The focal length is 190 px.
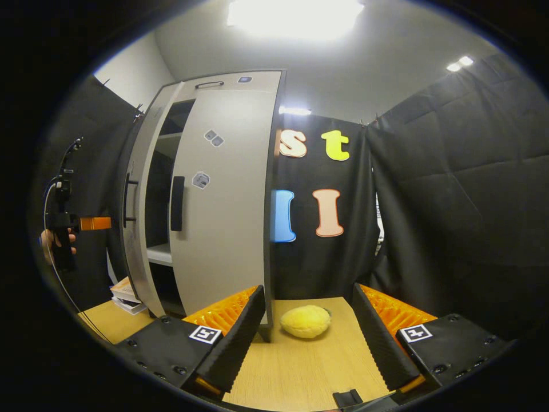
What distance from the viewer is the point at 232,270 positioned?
44.5 centimetres

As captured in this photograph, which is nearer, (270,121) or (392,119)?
(270,121)

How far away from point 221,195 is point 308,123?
0.95m

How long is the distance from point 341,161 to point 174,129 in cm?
100.3

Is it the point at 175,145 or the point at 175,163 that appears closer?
the point at 175,163

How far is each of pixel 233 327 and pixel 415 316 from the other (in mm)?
115

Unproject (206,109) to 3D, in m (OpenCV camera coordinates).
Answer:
(-0.228, -0.334, 0.462)

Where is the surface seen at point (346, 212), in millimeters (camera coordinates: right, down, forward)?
(426, 44, 1009)

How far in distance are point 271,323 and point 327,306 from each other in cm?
46.7

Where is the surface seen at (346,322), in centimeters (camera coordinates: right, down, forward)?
(28.4, 58.0, 58.9)

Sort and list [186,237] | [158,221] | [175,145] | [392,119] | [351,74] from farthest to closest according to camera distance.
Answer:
[351,74] → [392,119] → [158,221] → [175,145] → [186,237]

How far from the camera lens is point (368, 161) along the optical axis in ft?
3.47

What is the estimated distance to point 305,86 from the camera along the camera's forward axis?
1.46 meters

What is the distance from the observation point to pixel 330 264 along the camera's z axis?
95.3 cm

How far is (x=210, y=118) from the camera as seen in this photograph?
0.46m

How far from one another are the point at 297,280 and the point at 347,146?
1017 mm

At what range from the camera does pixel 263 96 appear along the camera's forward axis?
47.8 cm

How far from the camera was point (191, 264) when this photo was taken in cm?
43.4

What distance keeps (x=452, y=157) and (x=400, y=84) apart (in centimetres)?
141.8

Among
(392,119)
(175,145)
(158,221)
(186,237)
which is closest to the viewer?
(186,237)

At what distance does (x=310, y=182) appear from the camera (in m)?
1.02

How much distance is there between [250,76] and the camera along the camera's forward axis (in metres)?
0.50

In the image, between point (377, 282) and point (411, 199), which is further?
point (377, 282)
